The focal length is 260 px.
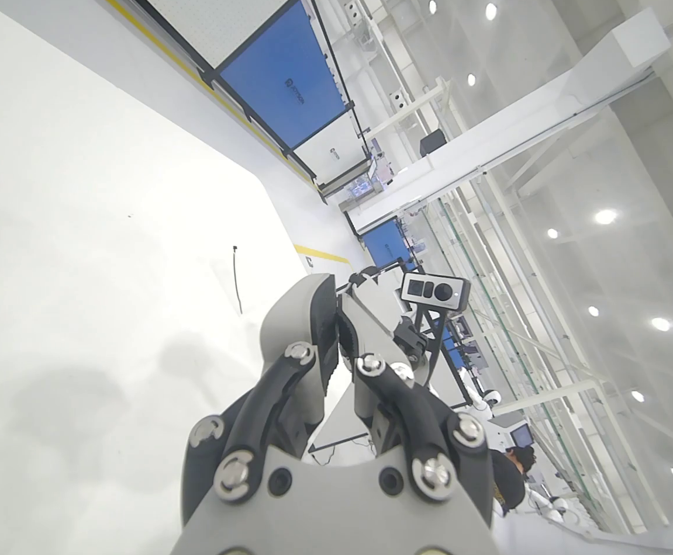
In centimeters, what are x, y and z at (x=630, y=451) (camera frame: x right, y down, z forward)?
(387.8, 230.2, 347.8)

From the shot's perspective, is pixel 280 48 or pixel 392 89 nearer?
pixel 280 48

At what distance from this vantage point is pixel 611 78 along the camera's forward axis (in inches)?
82.05

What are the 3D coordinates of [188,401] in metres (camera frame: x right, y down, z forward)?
(-0.150, 0.126, 0.259)

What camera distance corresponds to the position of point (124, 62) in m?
1.087

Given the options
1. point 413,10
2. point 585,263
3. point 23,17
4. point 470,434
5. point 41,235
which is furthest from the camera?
point 413,10

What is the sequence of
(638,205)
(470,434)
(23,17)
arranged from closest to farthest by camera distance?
(470,434), (23,17), (638,205)

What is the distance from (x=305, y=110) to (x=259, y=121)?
377 mm

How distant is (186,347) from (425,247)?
177.81 inches

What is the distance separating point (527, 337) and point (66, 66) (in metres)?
5.264

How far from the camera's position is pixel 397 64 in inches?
162.90

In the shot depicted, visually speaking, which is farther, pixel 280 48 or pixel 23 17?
pixel 280 48

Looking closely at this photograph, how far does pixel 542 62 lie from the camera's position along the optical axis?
2796 millimetres

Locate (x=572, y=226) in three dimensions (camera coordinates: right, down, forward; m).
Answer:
(2.873, -0.617, 3.242)

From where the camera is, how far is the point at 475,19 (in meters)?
3.267

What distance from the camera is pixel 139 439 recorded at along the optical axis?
20.8 cm

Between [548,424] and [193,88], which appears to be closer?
[193,88]

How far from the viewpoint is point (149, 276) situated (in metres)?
0.275

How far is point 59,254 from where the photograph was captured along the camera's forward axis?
20.9 cm

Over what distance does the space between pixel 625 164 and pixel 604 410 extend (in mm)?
3253

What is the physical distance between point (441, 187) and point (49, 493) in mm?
3230

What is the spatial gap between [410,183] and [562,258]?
238.3cm

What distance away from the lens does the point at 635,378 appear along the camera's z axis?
3.217 metres
